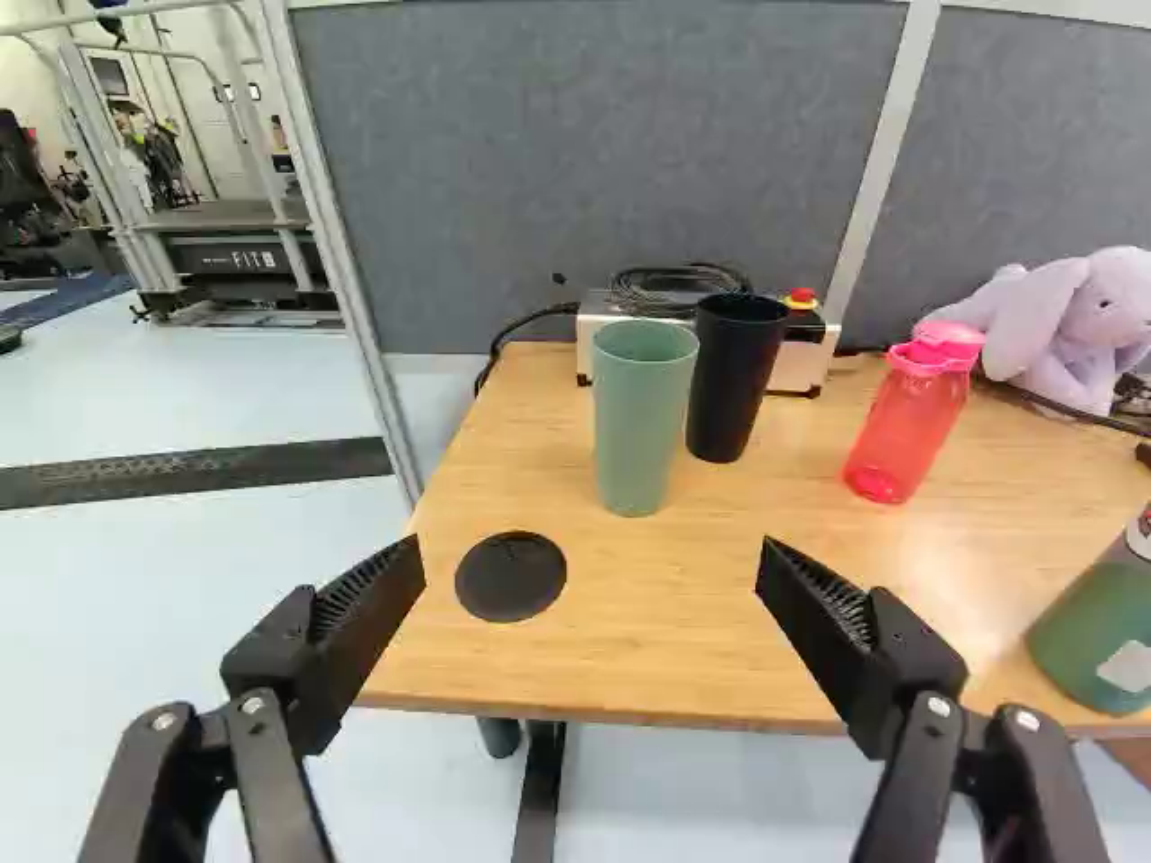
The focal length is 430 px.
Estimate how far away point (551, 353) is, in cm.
74.3
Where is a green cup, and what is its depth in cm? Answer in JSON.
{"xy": [642, 423], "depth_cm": 34.6}
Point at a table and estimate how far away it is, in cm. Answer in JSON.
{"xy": [693, 603], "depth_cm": 34.4}
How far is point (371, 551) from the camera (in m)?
1.255
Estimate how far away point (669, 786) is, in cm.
79.1
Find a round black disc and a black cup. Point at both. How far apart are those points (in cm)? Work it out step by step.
Round black disc: at (513, 578), depth ≈ 36.2 cm
Black cup: at (732, 387), depth ≈ 42.4 cm
Difference across the image ≈ 26.7 cm
Depth difference = 42.4 - 36.2 = 6.2 cm
Total distance = √(difference across the image² + depth difference²) = √(26.7² + 6.2²) = 27.4 cm
